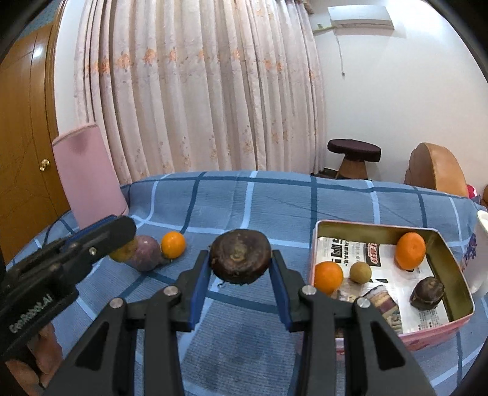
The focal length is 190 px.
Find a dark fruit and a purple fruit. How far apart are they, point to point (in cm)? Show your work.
Dark fruit: at (239, 253), depth: about 10.6 cm
Purple fruit: at (148, 256), depth: about 21.5 cm
Offset across the image: about 12.1 cm
Depth offset = 21.5 - 10.6 = 10.9 cm
Straight-line distance = sqrt(offset across the image^2 + depth offset^2) = sqrt(12.1^2 + 10.9^2) = 16.3 cm
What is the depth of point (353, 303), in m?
0.063
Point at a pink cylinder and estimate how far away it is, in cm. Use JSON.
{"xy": [87, 174], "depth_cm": 27.1}
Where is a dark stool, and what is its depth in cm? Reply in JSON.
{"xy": [356, 151], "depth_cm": 150.9}
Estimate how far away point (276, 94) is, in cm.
139.4
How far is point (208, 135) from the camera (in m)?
1.142
